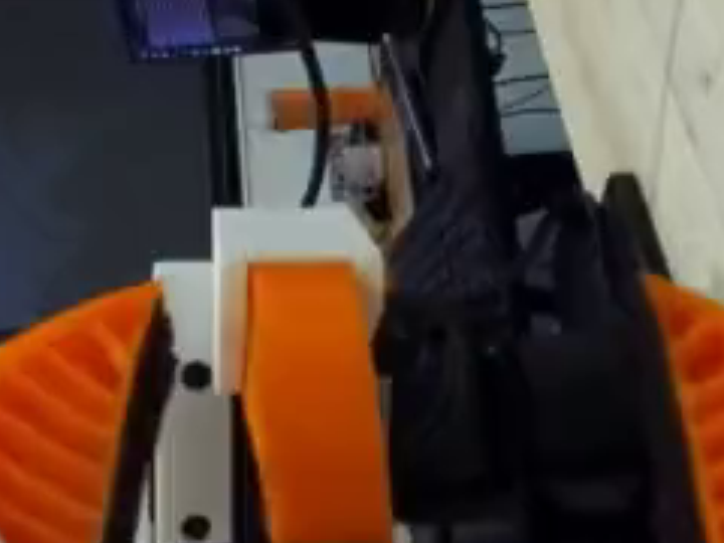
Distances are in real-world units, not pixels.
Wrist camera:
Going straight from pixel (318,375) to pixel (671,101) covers 29.4 cm.
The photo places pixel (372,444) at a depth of 18.7 cm.
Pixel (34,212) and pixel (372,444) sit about 239.0 cm from each other.
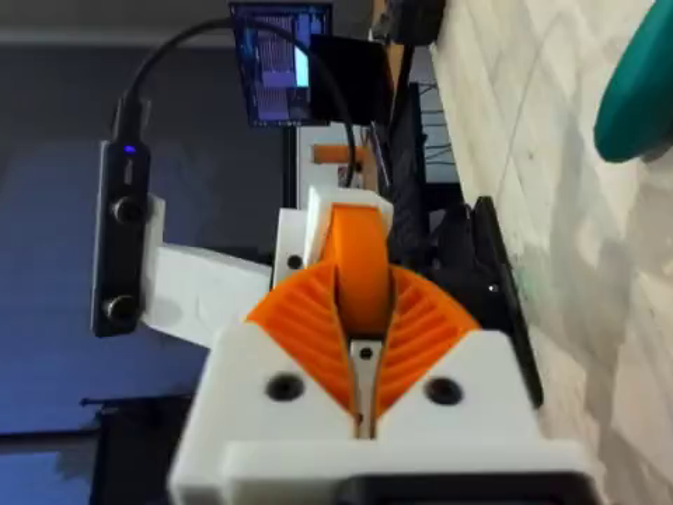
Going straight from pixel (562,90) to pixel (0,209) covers 257.1 cm.
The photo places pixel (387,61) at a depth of 150.2 cm.
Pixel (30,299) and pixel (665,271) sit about 238.1 cm from each other.
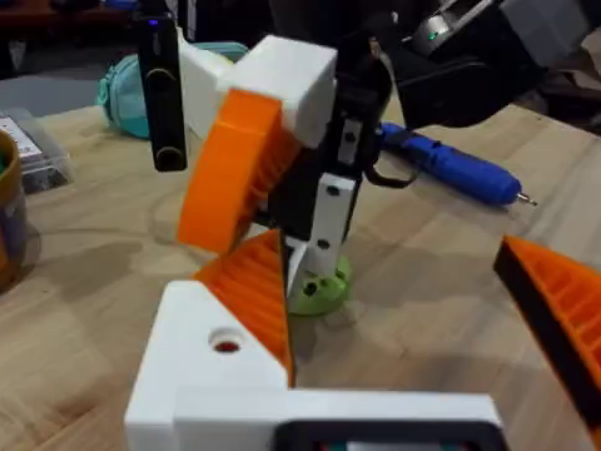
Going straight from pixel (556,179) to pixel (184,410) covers 68.8 cm.
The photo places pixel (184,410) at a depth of 9.1 cm.
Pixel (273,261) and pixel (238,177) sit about 3.0 cm from each other.
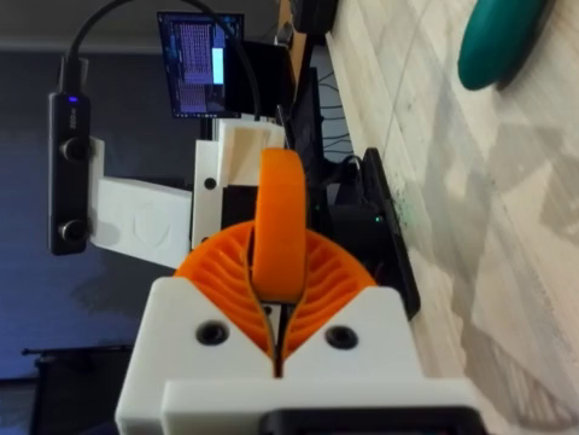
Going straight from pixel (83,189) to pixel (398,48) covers 32.8 cm.
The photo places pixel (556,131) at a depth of 24.5 cm.
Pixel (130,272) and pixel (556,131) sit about 210.7 cm from each other.
